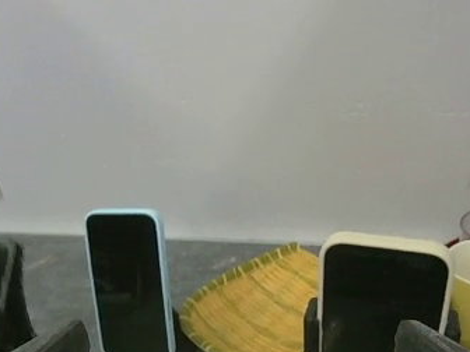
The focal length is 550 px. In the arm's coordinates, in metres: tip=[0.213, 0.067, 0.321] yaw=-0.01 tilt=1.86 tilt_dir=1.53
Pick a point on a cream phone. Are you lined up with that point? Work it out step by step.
Cream phone: at (378, 334)
Spot straight below the gripper: below the picture
Offset right in the picture ~ 0.070 m
Offset up in the picture ~ 0.139 m
Picture right, in the arm's axes = (cos(yaw), sin(yaw)) = (cos(-0.01), sin(-0.01)) = (1.000, -0.010)
Picture up, in the arm's axes = (-sin(yaw), cos(yaw)) = (0.010, 1.000)
Move = offset right * picture right + offset up * picture up = 0.070 * (1.000, -0.010) + 0.139 * (0.010, 1.000) = (0.071, 0.138) m
New position = tip + move = (0.213, 0.067) + (0.071, 0.138) = (0.284, 0.205) m
Length of the move = sqrt(0.071**2 + 0.138**2) = 0.155 m
Lined up (within 0.02 m)? 0.155 >= 0.02, so no
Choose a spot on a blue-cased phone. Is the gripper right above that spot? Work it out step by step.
Blue-cased phone: at (130, 285)
Spot straight below the gripper: below the picture
Offset right in the picture ~ -0.123 m
Offset up in the picture ~ 0.300 m
Picture right, in the arm's axes = (cos(yaw), sin(yaw)) = (cos(-0.01), sin(-0.01)) = (1.000, -0.010)
Picture up, in the arm's axes = (-sin(yaw), cos(yaw)) = (0.010, 1.000)
Move = offset right * picture right + offset up * picture up = -0.123 * (1.000, -0.010) + 0.300 * (0.010, 1.000) = (-0.120, 0.301) m
New position = tip + move = (0.213, 0.067) + (-0.120, 0.301) = (0.093, 0.368) m
Length of the move = sqrt((-0.120)**2 + 0.301**2) = 0.324 m
Lined up (within 0.02 m)? 0.324 >= 0.02, so no
